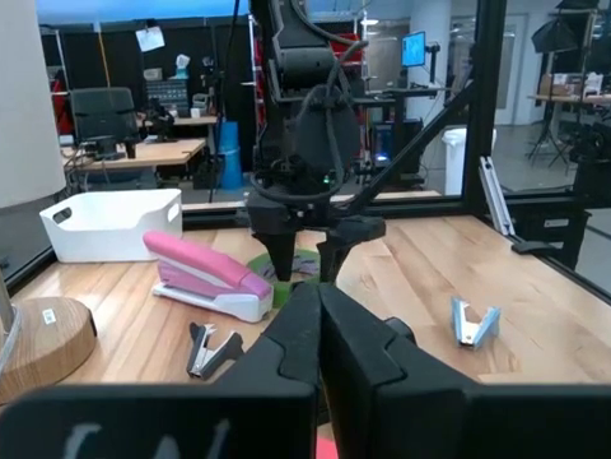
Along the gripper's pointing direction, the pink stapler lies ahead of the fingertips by 32.9 centimetres.
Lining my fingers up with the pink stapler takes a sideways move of 9.5 centimetres to the left.
